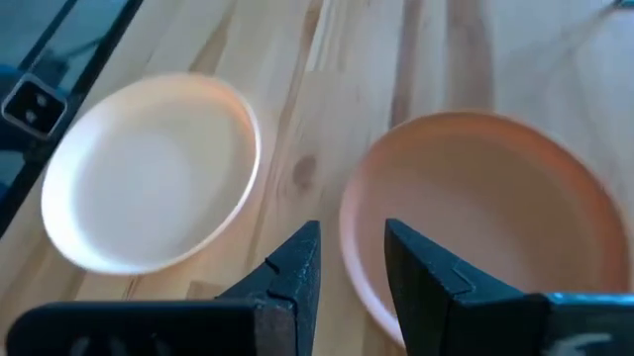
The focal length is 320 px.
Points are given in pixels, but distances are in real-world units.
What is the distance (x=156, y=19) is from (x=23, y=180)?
22.6 cm

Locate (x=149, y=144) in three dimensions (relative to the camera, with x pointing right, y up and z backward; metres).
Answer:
(-0.164, 0.032, -0.300)

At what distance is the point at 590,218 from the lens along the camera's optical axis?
223 mm

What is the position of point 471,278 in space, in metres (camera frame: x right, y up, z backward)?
(0.031, -0.021, -0.066)

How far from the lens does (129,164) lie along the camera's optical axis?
0.293m

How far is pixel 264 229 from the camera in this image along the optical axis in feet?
0.834

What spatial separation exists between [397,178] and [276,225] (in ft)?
0.341

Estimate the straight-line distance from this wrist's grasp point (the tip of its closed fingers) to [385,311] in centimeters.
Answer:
13.2

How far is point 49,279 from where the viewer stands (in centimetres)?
25.6

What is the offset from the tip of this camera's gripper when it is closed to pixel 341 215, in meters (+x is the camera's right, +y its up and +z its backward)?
(0.003, -0.009, -0.134)

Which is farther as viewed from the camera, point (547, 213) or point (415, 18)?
point (415, 18)

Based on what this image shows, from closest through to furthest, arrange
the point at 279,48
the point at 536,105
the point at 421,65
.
the point at 536,105 < the point at 421,65 < the point at 279,48

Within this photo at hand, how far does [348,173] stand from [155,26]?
0.989ft

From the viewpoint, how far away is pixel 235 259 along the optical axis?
24.7cm

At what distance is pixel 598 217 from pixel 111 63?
0.475 metres

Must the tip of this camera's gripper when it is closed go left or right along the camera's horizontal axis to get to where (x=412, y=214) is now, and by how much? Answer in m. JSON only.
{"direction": "right", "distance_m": 0.058}

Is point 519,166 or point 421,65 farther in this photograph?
point 421,65

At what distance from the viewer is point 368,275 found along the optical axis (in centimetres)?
23.2

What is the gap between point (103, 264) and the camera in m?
0.242

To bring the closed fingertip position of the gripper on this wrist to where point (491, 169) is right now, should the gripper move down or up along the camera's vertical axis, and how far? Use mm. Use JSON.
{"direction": "up", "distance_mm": 26}

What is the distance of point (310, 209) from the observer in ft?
0.845

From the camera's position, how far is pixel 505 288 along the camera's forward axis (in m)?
0.063

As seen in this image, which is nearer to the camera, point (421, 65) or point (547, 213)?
point (547, 213)

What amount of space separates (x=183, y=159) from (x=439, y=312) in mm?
272

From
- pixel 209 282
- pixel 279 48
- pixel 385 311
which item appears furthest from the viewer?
pixel 279 48

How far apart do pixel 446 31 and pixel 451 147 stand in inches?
5.37

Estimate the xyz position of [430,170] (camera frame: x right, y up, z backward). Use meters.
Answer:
(0.087, 0.007, -0.260)
